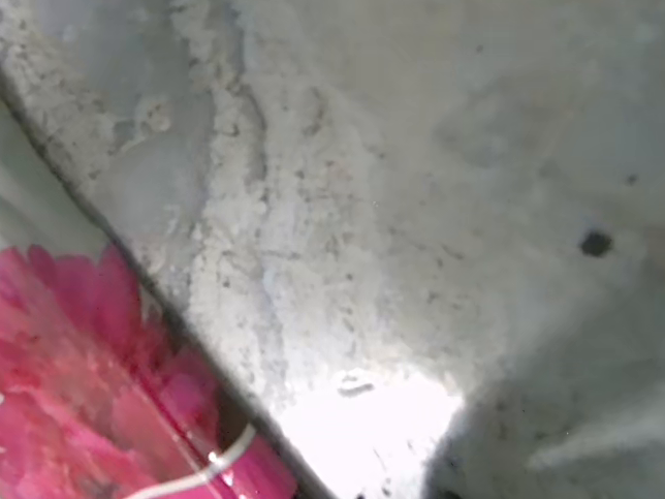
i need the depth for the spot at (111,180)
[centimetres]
approx. 9.0 centimetres
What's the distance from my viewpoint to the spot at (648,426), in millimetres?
approx. 92 millimetres
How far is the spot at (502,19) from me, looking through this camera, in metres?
approx. 0.075 metres
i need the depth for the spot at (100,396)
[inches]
approx. 4.2 inches
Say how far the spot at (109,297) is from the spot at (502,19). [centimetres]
approx. 6.1 centimetres
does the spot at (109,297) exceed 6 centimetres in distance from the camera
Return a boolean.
true
